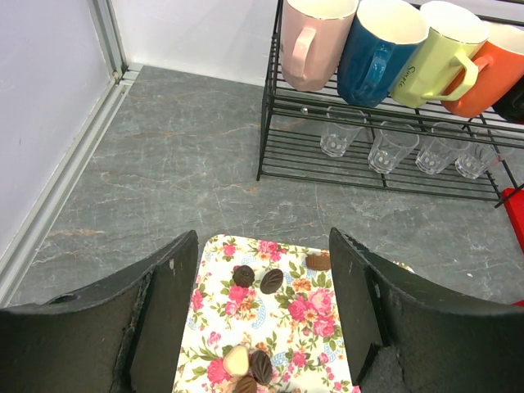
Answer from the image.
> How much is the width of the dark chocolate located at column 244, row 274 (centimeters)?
about 2.7 centimetres
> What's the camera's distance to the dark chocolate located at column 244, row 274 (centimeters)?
about 41.3 centimetres
